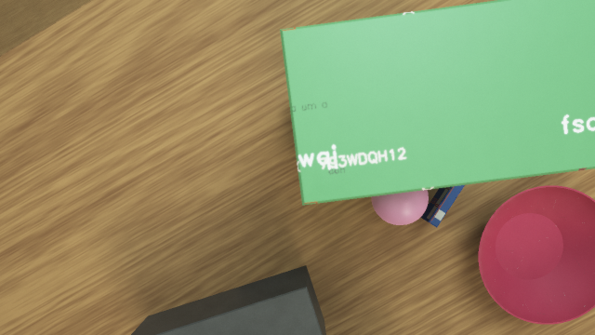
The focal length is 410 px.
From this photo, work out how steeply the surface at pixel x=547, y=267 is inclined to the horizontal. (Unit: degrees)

1

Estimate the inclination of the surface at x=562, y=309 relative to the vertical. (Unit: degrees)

37

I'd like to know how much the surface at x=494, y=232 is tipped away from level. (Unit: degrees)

42

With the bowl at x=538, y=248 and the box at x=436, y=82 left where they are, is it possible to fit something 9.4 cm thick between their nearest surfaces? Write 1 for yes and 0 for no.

0

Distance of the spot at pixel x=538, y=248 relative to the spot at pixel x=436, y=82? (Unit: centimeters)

24.5

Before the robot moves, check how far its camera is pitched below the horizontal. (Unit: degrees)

87

